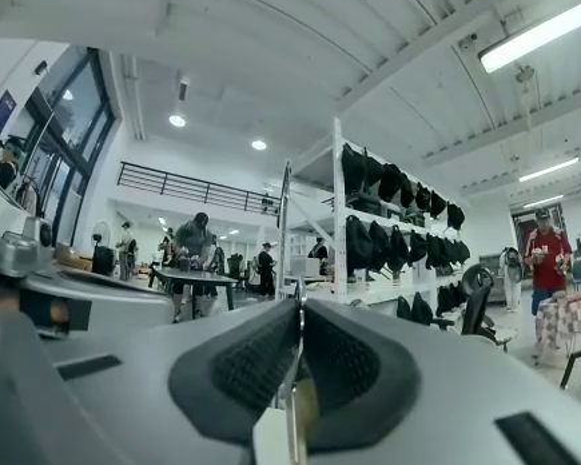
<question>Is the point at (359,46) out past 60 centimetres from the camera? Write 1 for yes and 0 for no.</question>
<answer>1</answer>
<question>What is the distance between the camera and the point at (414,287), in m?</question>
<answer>Roughly 1.213 metres.</answer>
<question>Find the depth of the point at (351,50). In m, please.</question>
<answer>Close to 1.259 metres.</answer>
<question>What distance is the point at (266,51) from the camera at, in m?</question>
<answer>Its depth is about 1.330 metres.</answer>
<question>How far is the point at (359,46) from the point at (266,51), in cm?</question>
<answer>They're about 82.9 centimetres apart.</answer>
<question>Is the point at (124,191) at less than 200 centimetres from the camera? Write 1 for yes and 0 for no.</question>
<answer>0</answer>
